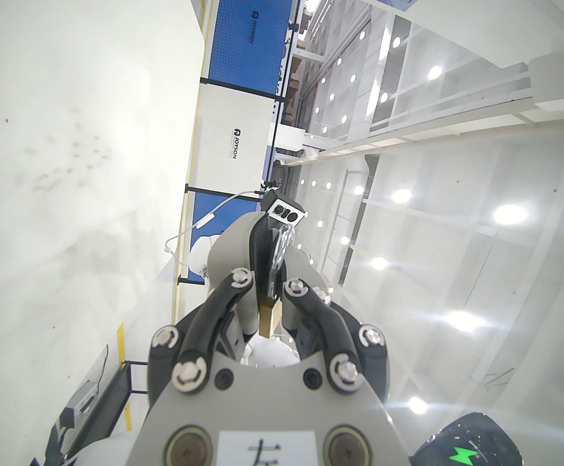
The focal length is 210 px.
**Question:** Is the surface at (425, 129) more distant from the camera than 20 ft?
**Answer:** No

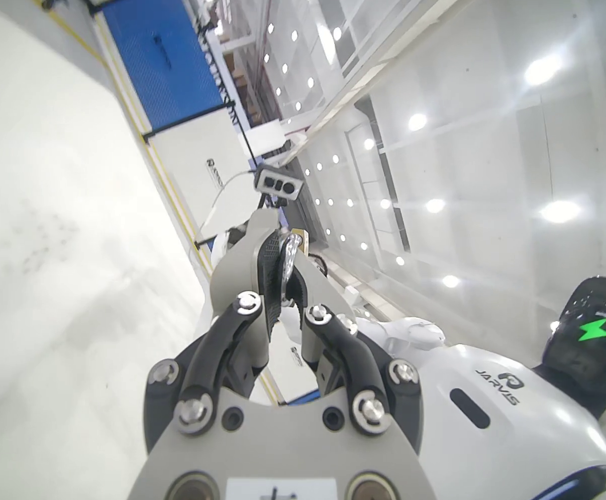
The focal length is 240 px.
**Question:** Is the surface at (236, 44) more distant from the camera than 10 ft?
**Answer:** Yes

